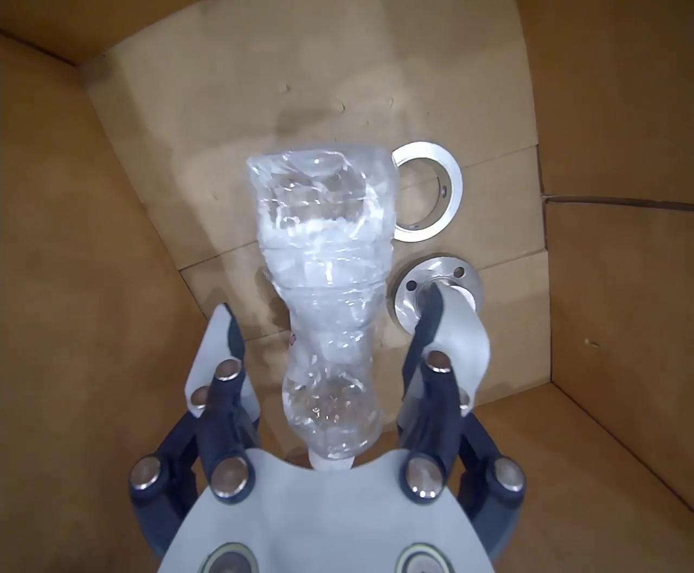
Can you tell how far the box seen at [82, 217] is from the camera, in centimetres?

Relative to the camera, the box seen at [82, 217] sits at a depth of 10.7 centimetres.

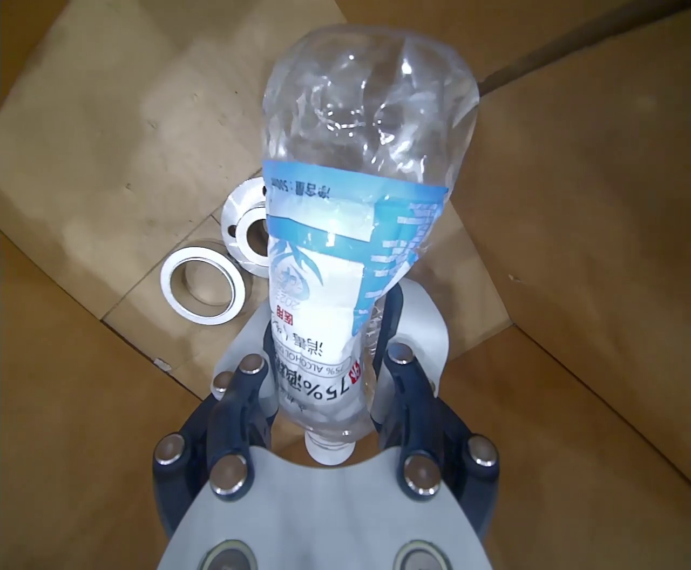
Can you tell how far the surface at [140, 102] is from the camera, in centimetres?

Relative to the camera, the surface at [140, 102] sits at a depth of 12.0 centimetres.

